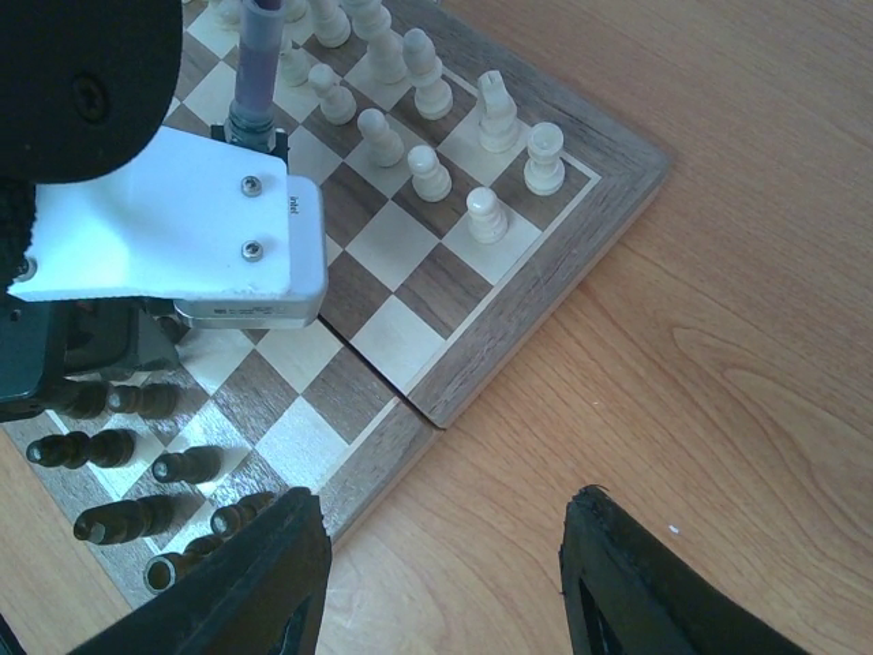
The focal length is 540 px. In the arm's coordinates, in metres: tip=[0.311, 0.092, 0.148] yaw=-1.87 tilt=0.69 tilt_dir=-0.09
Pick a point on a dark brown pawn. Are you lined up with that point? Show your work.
Dark brown pawn: pixel (228, 519)
Where the gripper would land if lowered vertically: (499, 475)
Offset right in the picture ≈ -0.097 m
Offset up in the picture ≈ -0.015 m
Picture right, in the arm's axes = (cos(yaw), sin(yaw)) = (cos(-1.87), sin(-1.87)) = (-0.295, -0.956)
Picture up, in the arm's axes = (-sin(yaw), cos(yaw)) = (0.956, -0.295)
Move = offset right × picture right + offset up × picture up = -0.097 × (-0.295, -0.956) + (-0.015) × (0.956, -0.295) = (0.014, 0.097) m
Target = tip + move = (0.311, 0.092) + (0.014, 0.097) = (0.325, 0.189) m
Length of the move = √(0.014² + 0.097²) = 0.098 m
Lined up (within 0.02 m)? 0.098 ≥ 0.02, so no
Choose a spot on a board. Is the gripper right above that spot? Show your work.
Board: pixel (329, 405)
Where the gripper would land if lowered vertically: (499, 475)
Offset right in the picture ≈ -0.068 m
Offset up in the picture ≈ 0.028 m
Picture right, in the arm's axes = (cos(yaw), sin(yaw)) = (cos(-1.87), sin(-1.87)) = (-0.295, -0.956)
Picture up, in the arm's axes = (-sin(yaw), cos(yaw)) = (0.956, -0.295)
Move = offset right × picture right + offset up × picture up = -0.068 × (-0.295, -0.956) + 0.028 × (0.956, -0.295) = (0.047, 0.057) m
Target = tip + move = (0.311, 0.092) + (0.047, 0.057) = (0.358, 0.149) m
Length of the move = √(0.047² + 0.057²) = 0.074 m
Lined up (within 0.02 m)? 0.074 ≥ 0.02, so no
